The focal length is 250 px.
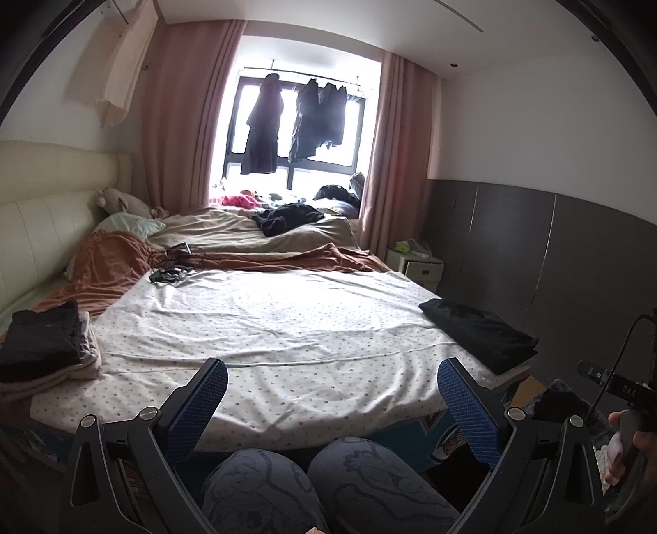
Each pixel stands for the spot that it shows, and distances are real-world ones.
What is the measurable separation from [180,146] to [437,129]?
7.516ft

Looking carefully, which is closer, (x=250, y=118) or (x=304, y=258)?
(x=304, y=258)

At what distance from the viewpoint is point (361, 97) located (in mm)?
2457

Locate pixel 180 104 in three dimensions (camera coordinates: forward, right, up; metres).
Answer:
(1.252, -1.116, 1.340)

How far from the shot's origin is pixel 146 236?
1.02 meters

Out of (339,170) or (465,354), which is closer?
(465,354)

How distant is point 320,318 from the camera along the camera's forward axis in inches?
29.66

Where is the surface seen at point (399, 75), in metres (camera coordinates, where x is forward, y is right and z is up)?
(1.587, 0.605, 1.854)

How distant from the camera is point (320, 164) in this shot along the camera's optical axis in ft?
8.85

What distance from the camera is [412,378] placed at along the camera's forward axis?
516mm

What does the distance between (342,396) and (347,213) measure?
1843 mm

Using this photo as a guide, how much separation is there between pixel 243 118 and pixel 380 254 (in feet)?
7.02

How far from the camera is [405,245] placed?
6.558 feet

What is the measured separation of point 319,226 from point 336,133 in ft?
3.61

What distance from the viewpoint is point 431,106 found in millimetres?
1843

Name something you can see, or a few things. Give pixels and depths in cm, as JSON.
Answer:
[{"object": "dotted white sheet", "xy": [267, 325], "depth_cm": 66.7}, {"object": "folded black garment", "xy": [481, 335], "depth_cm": 61.4}]

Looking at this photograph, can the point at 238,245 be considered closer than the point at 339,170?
Yes

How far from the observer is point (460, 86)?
1588mm
